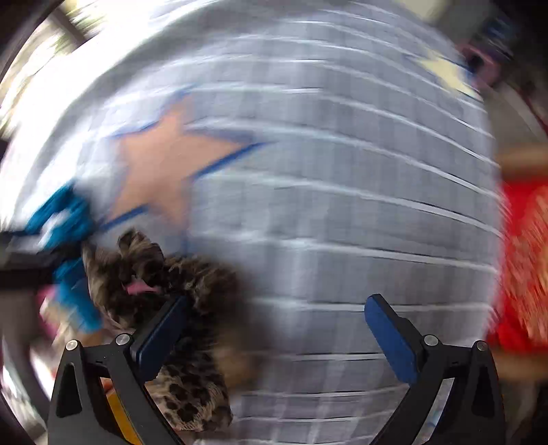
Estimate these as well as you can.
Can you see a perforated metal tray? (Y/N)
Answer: N
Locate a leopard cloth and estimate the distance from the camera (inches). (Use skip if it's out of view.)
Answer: (154,274), 4.4 in
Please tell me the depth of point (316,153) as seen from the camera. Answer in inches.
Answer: Point (316,153) sits about 5.5 in away.
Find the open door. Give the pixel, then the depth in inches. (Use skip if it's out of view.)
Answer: skip
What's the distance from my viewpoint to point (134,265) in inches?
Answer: It's about 4.2 in away.
